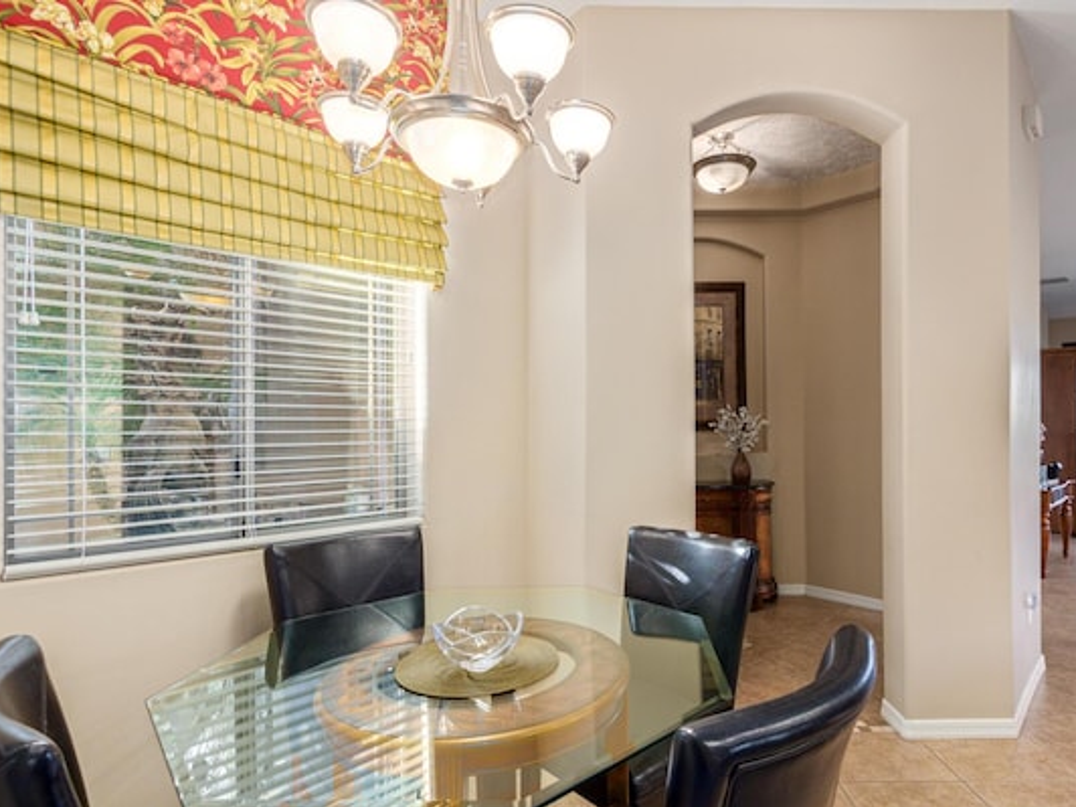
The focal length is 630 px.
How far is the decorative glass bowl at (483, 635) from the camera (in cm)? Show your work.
Edge pixels: (432, 636), (521, 636)
Physical size: about 20.9 cm
Size in pixels = 521 - 432 = 89 px
Depth = focal length * physical size / size in pixels = 630 * 20.9 / 89 = 147.9 cm
